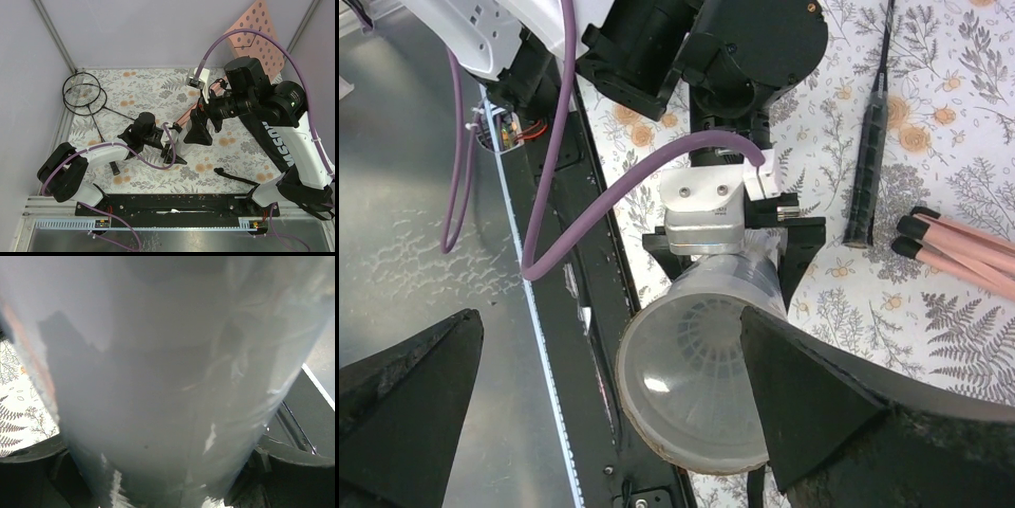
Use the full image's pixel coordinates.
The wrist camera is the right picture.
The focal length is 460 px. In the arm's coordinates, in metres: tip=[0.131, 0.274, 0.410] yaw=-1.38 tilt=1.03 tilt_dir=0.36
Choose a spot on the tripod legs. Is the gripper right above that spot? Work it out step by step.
Tripod legs: at (975, 248)
Where the gripper would land: (708, 319)
Offset right in the image ≈ 0.256 m
Offset up in the image ≈ 0.065 m
Image right, in the arm's axes = (cos(yaw), sin(yaw)) = (cos(-1.38), sin(-1.38)) = (0.190, -0.982)
Image up, in the arm's axes = (-sin(yaw), cos(yaw)) = (0.982, 0.190)
Move = offset right × image right + offset up × image up = 0.256 × (0.190, -0.982) + 0.065 × (0.982, 0.190) = (0.112, -0.239) m
Target = tip + move = (0.131, 0.274) + (0.112, -0.239) = (0.243, 0.035) m
Distance to move = √(0.112² + (-0.239)²) = 0.264 m
Lined up (within 0.02 m)? 0.264 ≥ 0.02, so no
